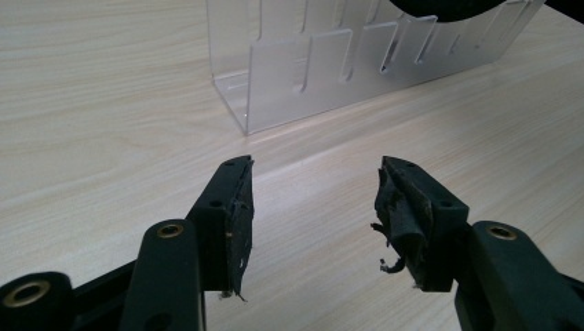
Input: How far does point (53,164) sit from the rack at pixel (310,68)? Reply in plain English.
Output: Straight line: 6.3 inches.
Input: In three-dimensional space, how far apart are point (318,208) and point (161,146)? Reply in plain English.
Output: Just about 4.2 inches.
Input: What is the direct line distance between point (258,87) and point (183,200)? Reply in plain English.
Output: The distance is about 3.1 inches.
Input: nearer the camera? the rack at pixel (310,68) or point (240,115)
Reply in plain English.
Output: the rack at pixel (310,68)
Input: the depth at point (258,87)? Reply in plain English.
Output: 6.8 inches or so.
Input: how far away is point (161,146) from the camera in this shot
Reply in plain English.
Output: Maybe 7.5 inches.
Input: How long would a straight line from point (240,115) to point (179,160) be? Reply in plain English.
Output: Estimated: 2.2 inches.
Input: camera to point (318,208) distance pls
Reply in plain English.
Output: I'd say 7.1 inches.
